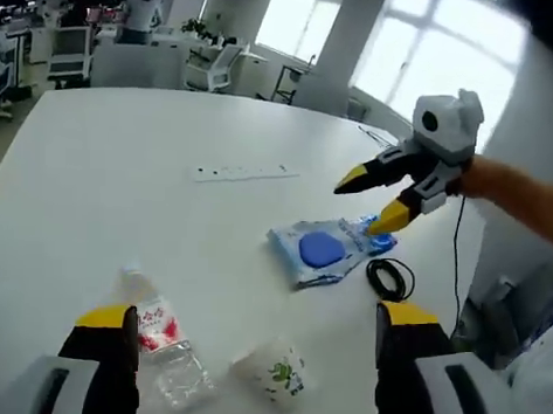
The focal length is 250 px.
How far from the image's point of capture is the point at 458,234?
0.876 meters

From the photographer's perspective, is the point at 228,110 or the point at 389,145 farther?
the point at 389,145

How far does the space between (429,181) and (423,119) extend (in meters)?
0.068

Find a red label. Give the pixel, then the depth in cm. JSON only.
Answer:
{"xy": [160, 345], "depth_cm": 18.8}

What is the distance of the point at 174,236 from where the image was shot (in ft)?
1.173

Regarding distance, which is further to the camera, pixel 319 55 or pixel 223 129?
pixel 319 55

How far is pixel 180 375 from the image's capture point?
0.616 ft

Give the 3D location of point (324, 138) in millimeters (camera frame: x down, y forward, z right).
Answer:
(-293, 1022, 210)

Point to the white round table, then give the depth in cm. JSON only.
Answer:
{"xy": [109, 191], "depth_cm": 36.4}

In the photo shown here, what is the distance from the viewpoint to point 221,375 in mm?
231

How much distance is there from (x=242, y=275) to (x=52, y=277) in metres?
0.281

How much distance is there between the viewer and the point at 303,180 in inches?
25.62

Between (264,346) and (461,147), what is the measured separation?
292 mm

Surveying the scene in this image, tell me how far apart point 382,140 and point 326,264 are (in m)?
1.425

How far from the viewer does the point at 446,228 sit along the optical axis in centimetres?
84.8

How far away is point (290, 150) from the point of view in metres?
0.778

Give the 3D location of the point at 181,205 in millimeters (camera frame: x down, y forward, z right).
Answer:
(-3, 415, -168)

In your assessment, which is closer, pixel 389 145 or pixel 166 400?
pixel 166 400

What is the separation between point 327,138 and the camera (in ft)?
3.422
